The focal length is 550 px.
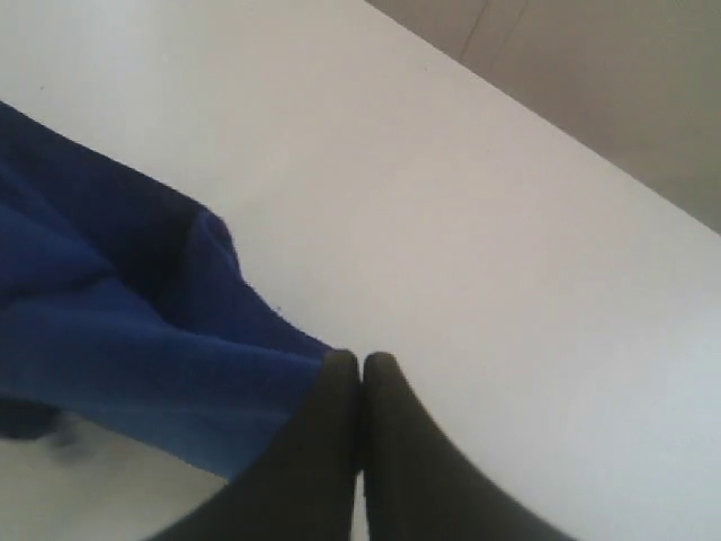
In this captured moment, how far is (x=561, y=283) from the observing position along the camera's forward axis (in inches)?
20.36

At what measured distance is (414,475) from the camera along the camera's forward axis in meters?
0.07

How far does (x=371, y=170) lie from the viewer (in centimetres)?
53.2

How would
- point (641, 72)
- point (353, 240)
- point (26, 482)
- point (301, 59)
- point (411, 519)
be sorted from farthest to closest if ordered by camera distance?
point (641, 72)
point (301, 59)
point (353, 240)
point (26, 482)
point (411, 519)

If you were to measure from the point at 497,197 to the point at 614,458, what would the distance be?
25.1 cm

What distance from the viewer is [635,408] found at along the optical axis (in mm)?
466

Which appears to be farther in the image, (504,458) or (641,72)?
(641,72)

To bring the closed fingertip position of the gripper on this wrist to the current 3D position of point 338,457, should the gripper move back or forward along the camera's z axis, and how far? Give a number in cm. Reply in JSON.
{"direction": "back", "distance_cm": 4.2}

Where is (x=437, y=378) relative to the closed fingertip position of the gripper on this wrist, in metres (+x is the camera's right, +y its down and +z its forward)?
(0.062, 0.072, 0.317)

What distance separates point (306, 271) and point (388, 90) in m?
0.25

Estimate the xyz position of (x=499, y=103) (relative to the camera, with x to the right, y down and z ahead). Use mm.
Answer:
(159, -162, 632)

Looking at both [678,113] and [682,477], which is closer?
[682,477]

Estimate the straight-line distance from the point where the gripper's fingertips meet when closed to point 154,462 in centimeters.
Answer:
28.7

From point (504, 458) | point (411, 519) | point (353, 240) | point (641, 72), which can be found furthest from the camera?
point (641, 72)

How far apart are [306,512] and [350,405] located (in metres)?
0.03

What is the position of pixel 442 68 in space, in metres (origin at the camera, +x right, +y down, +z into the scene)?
(0.095, -0.204, 0.639)

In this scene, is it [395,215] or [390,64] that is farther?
[390,64]

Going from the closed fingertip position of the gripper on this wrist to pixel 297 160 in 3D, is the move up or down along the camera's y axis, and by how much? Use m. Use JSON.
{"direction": "up", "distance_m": 0.112}

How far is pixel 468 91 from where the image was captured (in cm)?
62.9

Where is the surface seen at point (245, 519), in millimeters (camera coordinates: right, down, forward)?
(-13, 30, 61)

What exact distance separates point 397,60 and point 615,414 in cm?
42.1

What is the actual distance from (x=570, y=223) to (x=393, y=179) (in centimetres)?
18.5

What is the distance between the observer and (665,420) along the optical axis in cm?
46.7

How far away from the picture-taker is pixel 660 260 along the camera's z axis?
22.16 inches

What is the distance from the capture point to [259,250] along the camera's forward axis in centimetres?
45.5

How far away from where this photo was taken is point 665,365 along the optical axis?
1.630 ft

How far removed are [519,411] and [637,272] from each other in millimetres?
209
